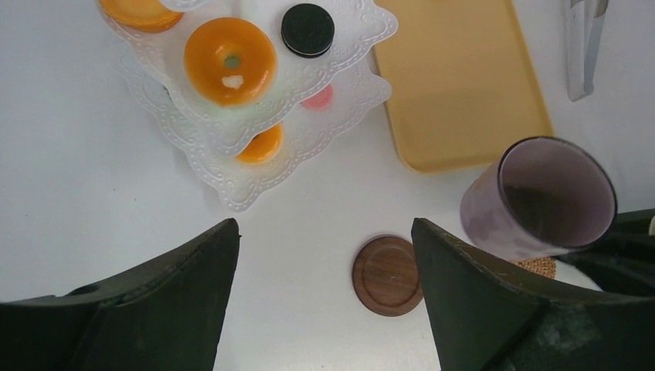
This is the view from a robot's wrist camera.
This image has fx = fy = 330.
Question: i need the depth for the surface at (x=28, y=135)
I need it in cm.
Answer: 36.7 cm from the camera.

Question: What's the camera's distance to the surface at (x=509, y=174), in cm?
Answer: It's about 30.1 cm away.

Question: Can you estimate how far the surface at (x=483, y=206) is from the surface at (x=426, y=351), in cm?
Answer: Close to 20.1 cm.

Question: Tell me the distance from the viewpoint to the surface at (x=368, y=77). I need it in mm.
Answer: Roughly 421 mm.

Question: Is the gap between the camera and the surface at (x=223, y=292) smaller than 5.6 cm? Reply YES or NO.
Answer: NO

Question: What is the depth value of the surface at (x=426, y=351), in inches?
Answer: 14.9 in.

